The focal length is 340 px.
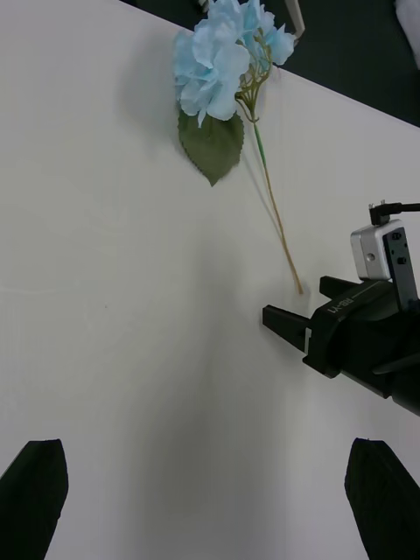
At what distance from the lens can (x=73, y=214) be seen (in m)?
0.300

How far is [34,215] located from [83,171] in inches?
2.32

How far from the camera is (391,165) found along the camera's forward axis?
51.2 centimetres

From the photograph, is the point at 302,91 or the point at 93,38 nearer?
the point at 93,38

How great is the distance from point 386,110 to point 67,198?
6.204 ft

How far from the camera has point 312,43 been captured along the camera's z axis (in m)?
1.500

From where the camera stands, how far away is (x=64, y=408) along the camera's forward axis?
0.926 ft

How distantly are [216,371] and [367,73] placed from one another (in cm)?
187.0

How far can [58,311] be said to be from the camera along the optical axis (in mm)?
287

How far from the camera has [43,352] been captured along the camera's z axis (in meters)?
0.279

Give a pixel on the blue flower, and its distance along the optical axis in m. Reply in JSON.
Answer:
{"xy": [218, 61], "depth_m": 0.291}

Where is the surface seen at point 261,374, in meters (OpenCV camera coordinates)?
(0.057, 0.102, 0.371)

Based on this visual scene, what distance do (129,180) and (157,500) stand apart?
0.297 m

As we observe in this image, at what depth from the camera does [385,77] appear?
1720mm

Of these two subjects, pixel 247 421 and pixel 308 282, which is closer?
pixel 247 421

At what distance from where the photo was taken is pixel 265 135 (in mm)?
407

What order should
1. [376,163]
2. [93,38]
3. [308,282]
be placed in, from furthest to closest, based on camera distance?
[376,163] > [308,282] > [93,38]

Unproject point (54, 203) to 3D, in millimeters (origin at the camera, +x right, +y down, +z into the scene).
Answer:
(-132, -66, 294)
